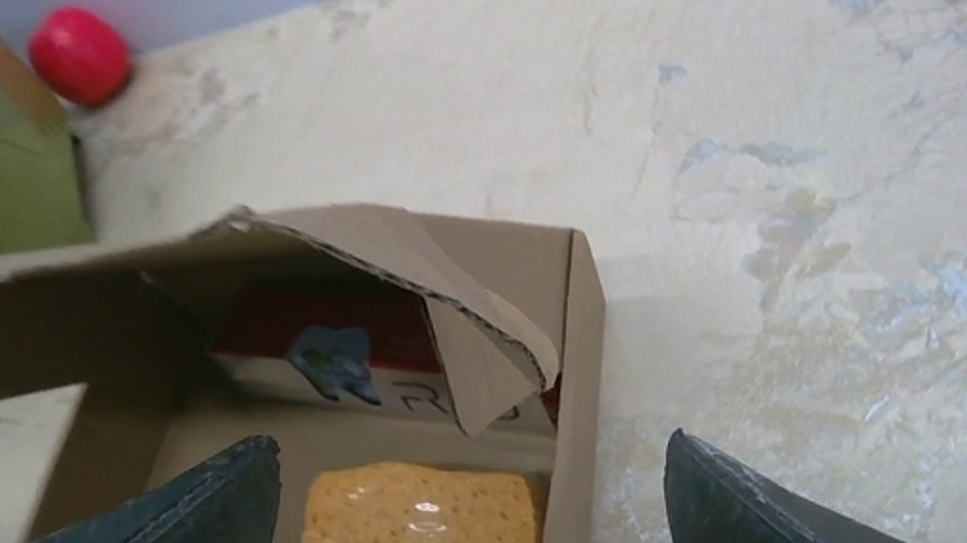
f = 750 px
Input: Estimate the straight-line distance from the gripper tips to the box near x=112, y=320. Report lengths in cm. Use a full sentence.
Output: The box near x=112, y=320 sits 30.6 cm from the gripper's fingertips.
